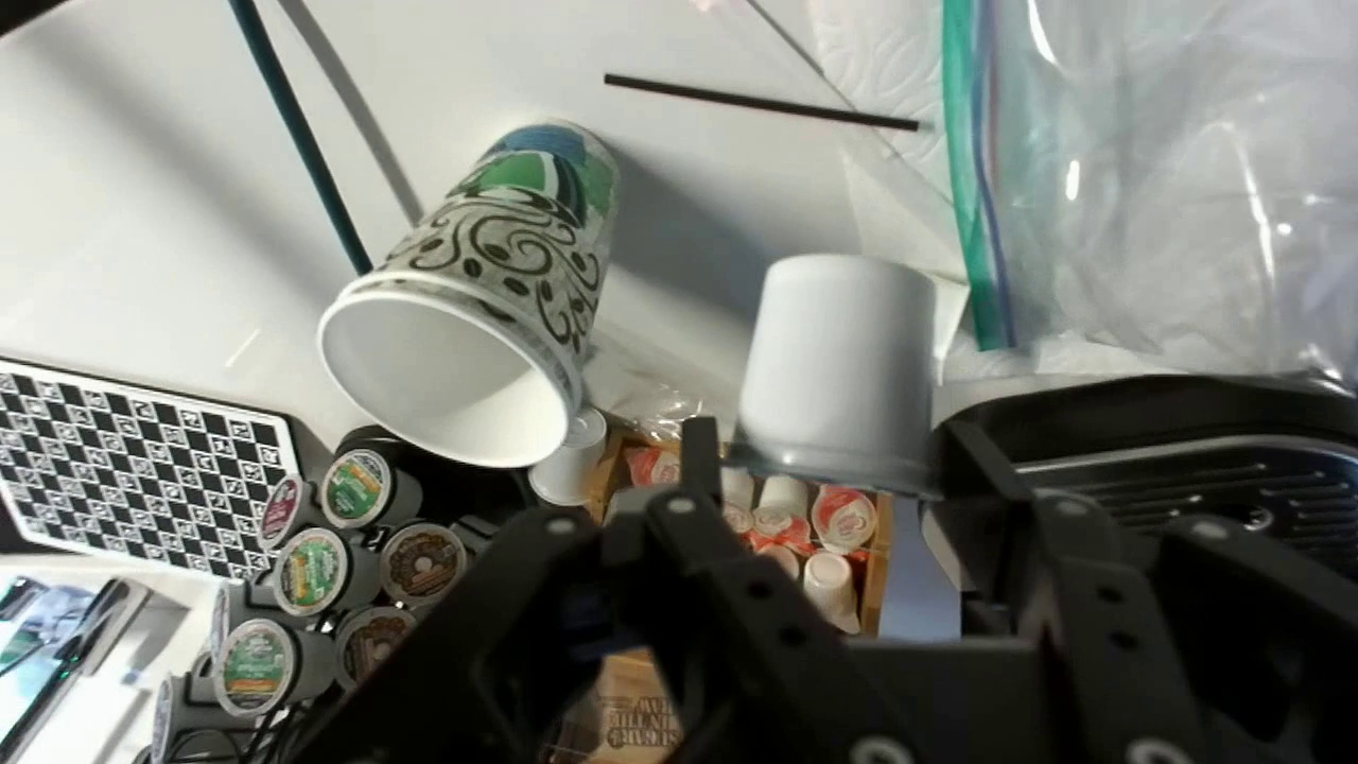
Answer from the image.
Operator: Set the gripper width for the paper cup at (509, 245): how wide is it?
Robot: roughly 3.1 inches
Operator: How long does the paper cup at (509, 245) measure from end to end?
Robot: roughly 4.7 inches
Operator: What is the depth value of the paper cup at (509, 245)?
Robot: roughly 10.3 inches
